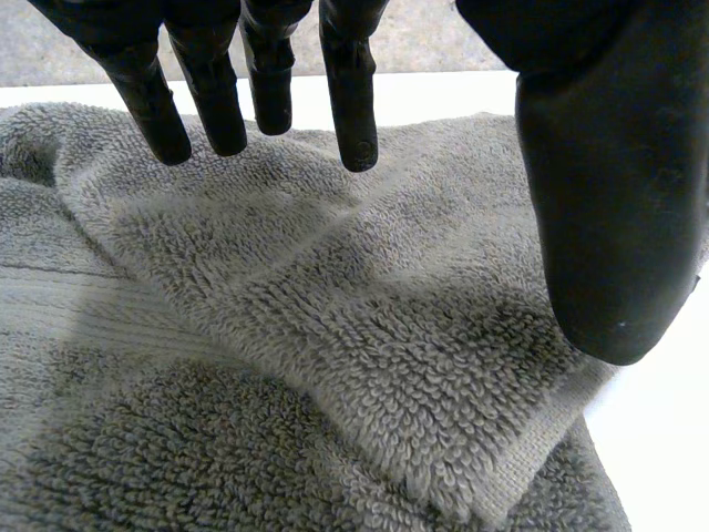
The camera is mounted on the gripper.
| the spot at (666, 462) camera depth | 24.4 cm |
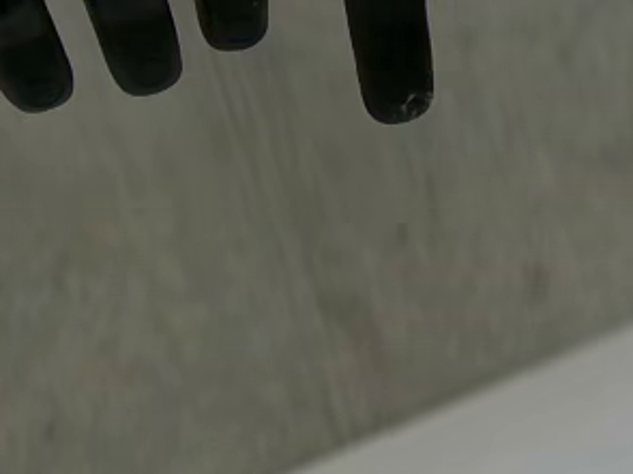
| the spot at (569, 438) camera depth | 56.8 cm |
